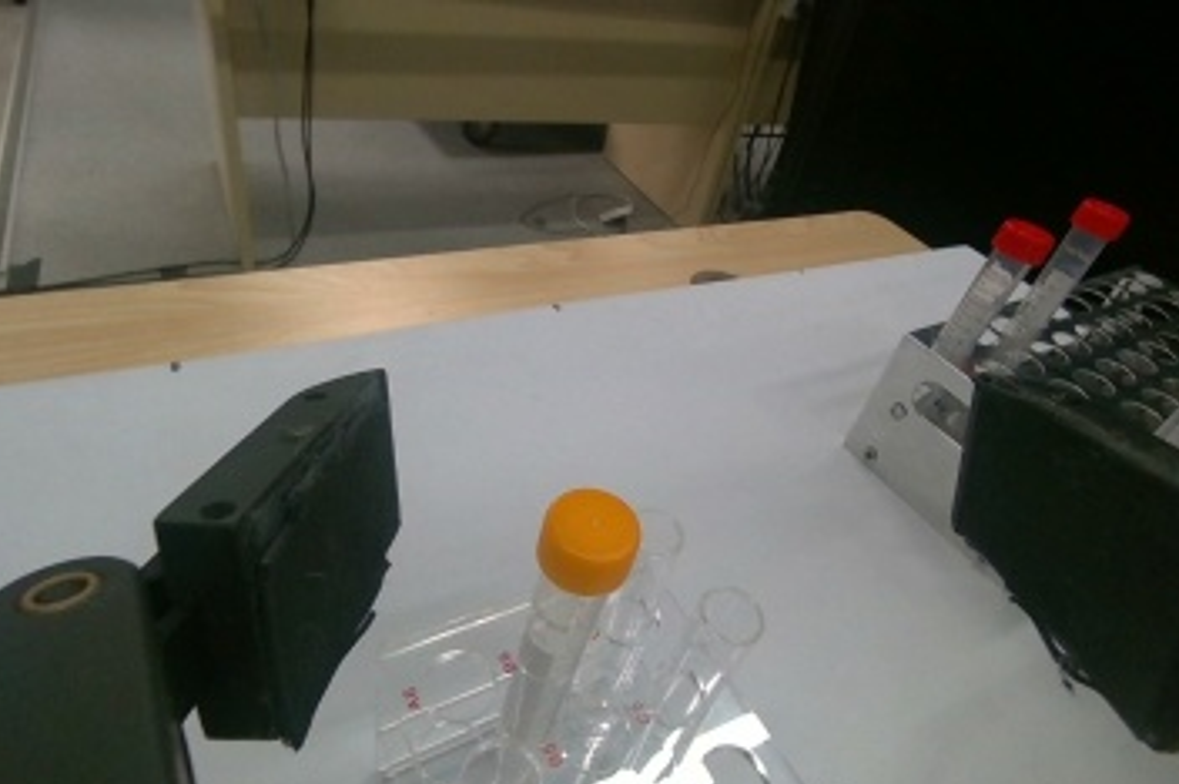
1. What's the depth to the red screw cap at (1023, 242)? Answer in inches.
12
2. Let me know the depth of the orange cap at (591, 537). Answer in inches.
6
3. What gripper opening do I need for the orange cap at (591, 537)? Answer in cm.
2
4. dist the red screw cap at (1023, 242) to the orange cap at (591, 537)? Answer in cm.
25
